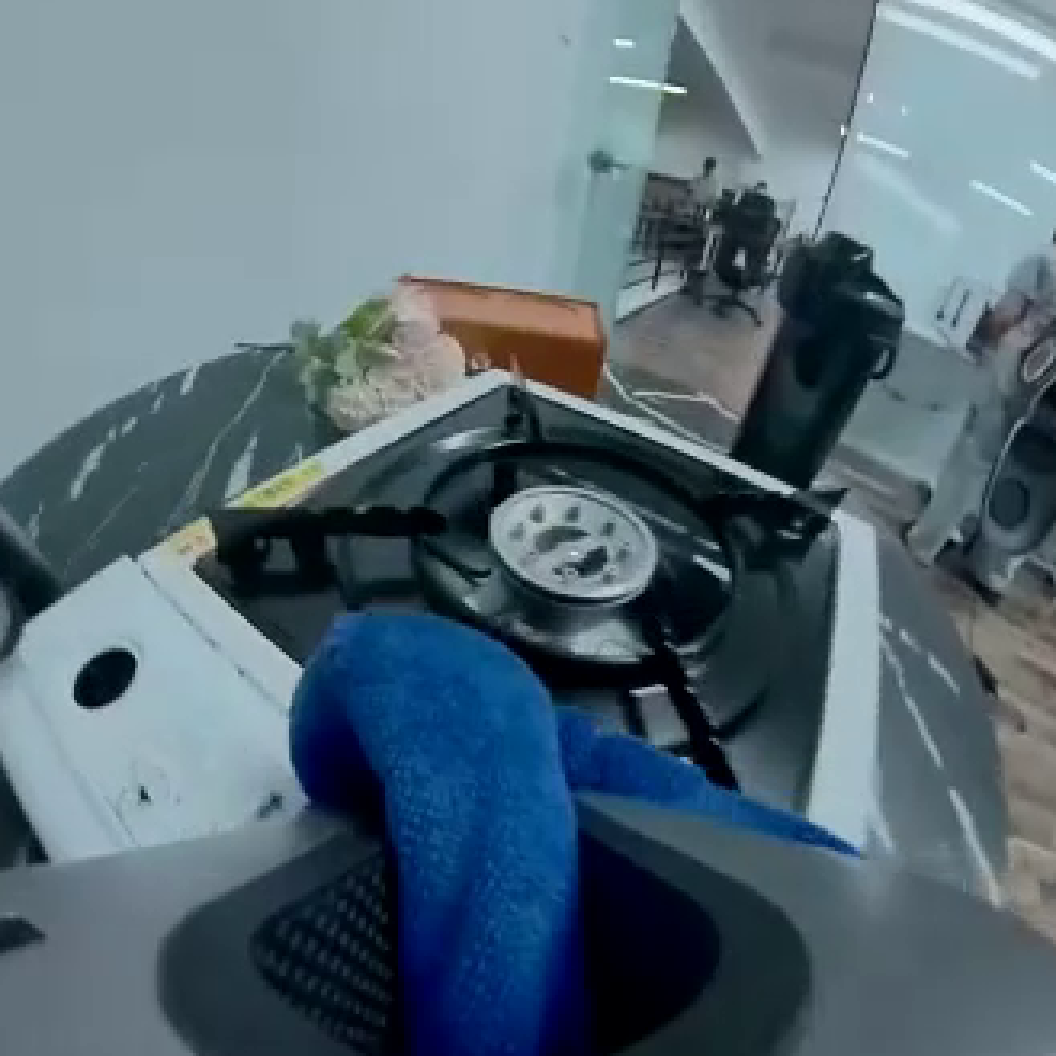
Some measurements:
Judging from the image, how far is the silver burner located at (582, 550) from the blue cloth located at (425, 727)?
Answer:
Approximately 4.6 in
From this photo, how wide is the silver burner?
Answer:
Approximately 2.6 in
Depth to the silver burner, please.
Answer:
Approximately 7.4 in
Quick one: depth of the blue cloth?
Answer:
Approximately 3.4 in
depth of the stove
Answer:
Approximately 7.0 in
